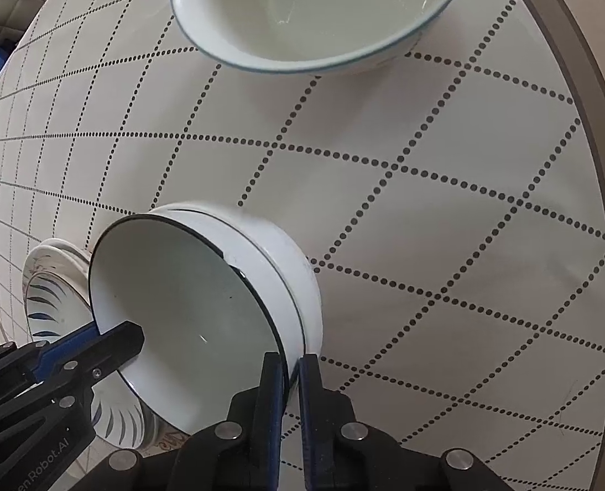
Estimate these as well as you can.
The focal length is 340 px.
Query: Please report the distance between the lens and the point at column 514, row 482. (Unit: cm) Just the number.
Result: 16.1
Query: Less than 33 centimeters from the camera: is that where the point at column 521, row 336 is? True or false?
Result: True.
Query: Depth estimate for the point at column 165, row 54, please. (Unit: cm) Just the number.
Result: 18.4
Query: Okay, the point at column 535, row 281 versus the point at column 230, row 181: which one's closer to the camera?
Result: point at column 535, row 281
